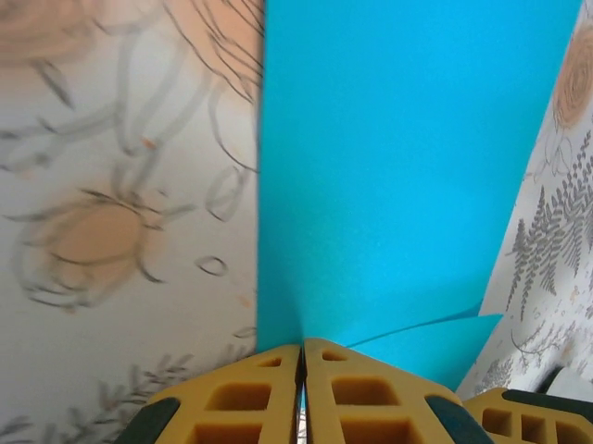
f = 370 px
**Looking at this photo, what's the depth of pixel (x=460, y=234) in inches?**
The camera's distance to pixel (x=460, y=234) comes out to 5 inches.

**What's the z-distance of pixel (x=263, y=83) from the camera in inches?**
In camera coordinates, pixel (x=263, y=83) has a depth of 3 inches.

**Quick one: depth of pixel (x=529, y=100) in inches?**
The camera sees pixel (x=529, y=100) at a depth of 5 inches.

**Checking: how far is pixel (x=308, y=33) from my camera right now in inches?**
The camera sees pixel (x=308, y=33) at a depth of 3 inches.

